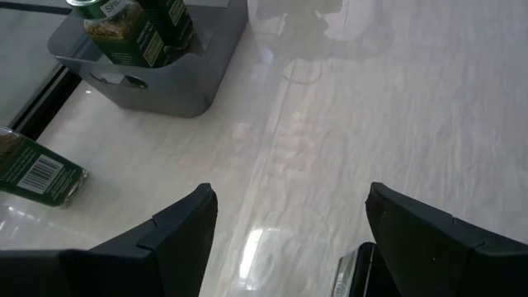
what's the forward distance to the green-lidded jar seen at x=41, y=176 from the fingertips along the gripper's axis
Options: 344 mm | 186 mm | 101 mm | 54 mm
Answer: 101 mm
How far laterally do the gripper fingers have to travel to be aligned with the green-lidded jar seen at x=41, y=176?
Options: 196 mm right | 196 mm left
Answer: 196 mm left
